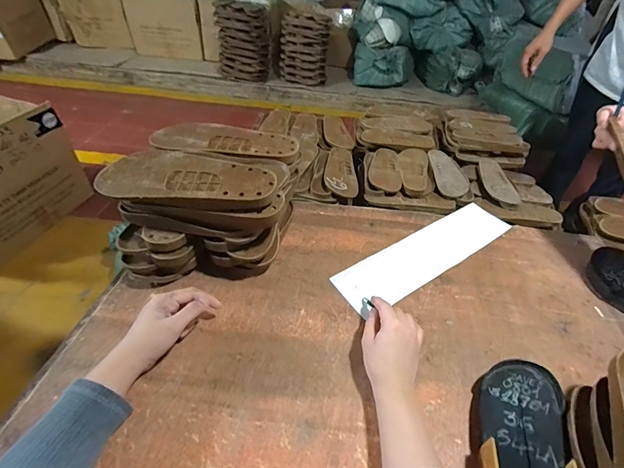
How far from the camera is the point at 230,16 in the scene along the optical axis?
7.686ft

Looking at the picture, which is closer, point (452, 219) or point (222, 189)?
point (222, 189)

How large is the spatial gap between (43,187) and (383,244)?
4.572 ft

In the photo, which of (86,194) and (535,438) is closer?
(535,438)

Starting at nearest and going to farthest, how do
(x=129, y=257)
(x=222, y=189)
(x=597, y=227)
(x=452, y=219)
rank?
(x=222, y=189) < (x=129, y=257) < (x=452, y=219) < (x=597, y=227)

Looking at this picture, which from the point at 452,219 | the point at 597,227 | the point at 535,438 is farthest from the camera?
the point at 597,227

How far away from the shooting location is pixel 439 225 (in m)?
0.690

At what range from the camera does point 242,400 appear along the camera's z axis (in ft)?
1.469

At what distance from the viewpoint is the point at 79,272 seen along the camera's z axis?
1382 millimetres

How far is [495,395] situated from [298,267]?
349 mm

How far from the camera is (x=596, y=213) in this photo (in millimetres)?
1022

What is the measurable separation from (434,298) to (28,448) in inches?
20.23

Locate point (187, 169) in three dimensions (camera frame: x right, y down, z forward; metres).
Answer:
(-0.176, -0.093, 0.530)

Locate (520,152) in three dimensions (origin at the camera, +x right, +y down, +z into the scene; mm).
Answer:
(765, -298, 1209)

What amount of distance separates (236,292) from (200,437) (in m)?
0.211

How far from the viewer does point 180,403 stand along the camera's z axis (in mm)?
448

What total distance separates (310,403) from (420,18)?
2.658 metres

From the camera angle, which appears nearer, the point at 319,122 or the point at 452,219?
the point at 452,219

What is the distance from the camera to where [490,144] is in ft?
4.019

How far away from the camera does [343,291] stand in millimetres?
571

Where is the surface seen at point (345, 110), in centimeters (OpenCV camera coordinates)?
(24.8, -88.8, 252.0)

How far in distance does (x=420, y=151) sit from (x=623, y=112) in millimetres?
621

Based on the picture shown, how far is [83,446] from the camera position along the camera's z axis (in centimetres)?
37.8
